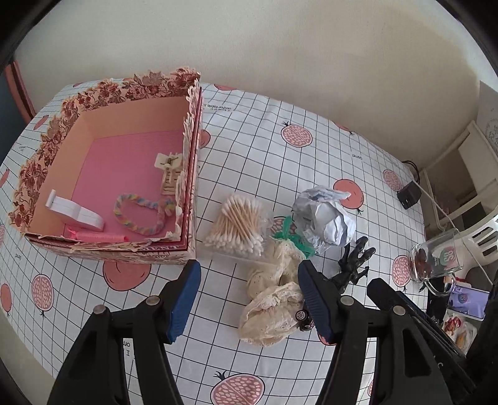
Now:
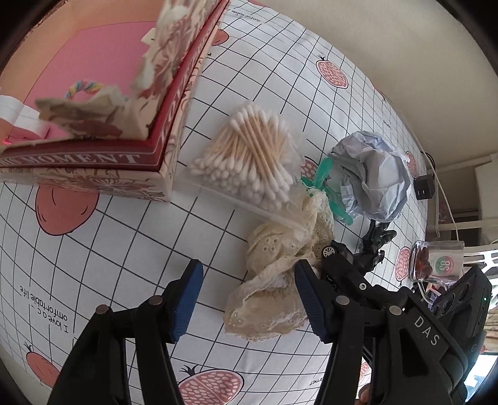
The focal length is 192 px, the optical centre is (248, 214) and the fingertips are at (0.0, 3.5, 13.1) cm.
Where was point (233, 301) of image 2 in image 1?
[243, 319]
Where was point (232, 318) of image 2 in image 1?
[241, 329]
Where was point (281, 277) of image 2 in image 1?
[270, 299]
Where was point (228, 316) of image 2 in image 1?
[240, 330]
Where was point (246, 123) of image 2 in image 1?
[230, 209]
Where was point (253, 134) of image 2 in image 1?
[235, 216]
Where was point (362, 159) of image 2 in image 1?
[308, 211]
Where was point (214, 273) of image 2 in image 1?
[229, 304]
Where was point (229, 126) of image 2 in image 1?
[221, 213]
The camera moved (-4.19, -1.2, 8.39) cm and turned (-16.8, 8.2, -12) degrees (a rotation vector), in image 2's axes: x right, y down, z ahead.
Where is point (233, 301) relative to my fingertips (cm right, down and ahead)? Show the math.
In image 1: (243, 319)
Lens distortion: too large to triangulate
Depth ~ 11.5 cm
Right of the camera ~ -1.0 cm
Down from the camera ~ 5.7 cm
Offset = (right, down, depth) - fingertips = (-1.0, 5.7, 11.5) - (0.0, 3.5, 13.1) = (-1.0, 2.2, -1.6) cm
Between the fingers? maybe
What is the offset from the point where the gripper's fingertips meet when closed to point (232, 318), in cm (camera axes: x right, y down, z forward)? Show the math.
In image 1: (241, 329)
Lens distortion: too large to triangulate
Depth ~ 11.6 cm
Right of the camera ~ -1.1 cm
Down from the camera ~ 7.1 cm
Offset = (right, down, depth) - fingertips = (-1.1, 7.1, 11.6) - (0.0, 3.5, 13.1) = (-1.1, 3.6, -1.5) cm
Between the fingers? no
